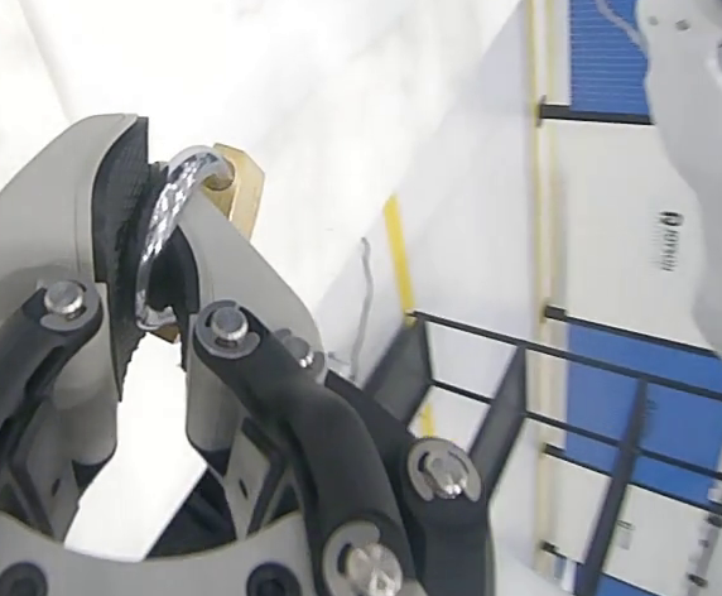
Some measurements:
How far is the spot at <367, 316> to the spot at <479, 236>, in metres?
1.1 metres
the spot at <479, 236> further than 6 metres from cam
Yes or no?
no
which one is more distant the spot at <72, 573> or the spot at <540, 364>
the spot at <540, 364>
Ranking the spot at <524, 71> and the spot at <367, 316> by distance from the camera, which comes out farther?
the spot at <524, 71>
